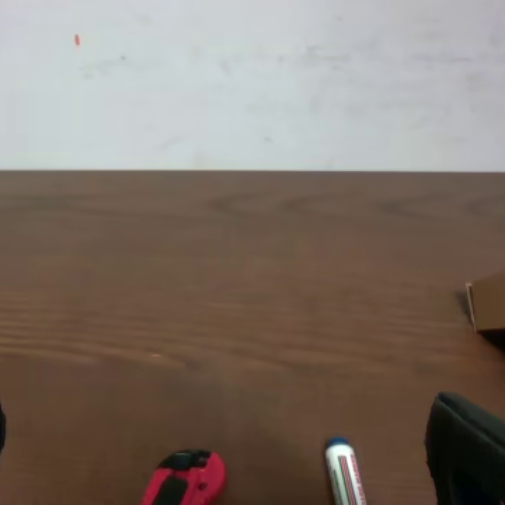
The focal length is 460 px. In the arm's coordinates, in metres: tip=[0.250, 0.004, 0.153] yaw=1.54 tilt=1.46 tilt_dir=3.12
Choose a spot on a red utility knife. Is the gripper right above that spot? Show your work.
Red utility knife: at (187, 483)
Where the gripper would land: below the image
Error right in the image ≈ -0.015 m
Error up in the image ≈ 0.076 m
Image right, in the arm's axes = (cos(yaw), sin(yaw)) = (cos(1.54), sin(1.54)) = (0.031, 1.000)
Image up, in the arm's axes = (-sin(yaw), cos(yaw)) = (-1.000, 0.031)
Move = error right · image right + error up · image up = -0.015 · (0.031, 1.000) + 0.076 · (-1.000, 0.031) = (-0.076, -0.013) m
Goal = tip + move = (0.250, 0.004) + (-0.076, -0.013) = (0.174, -0.009) m
Length of the move = √((-0.076)² + (-0.013)²) = 0.077 m
Lined up (within 0.02 m)? 0.077 ≥ 0.02, so no
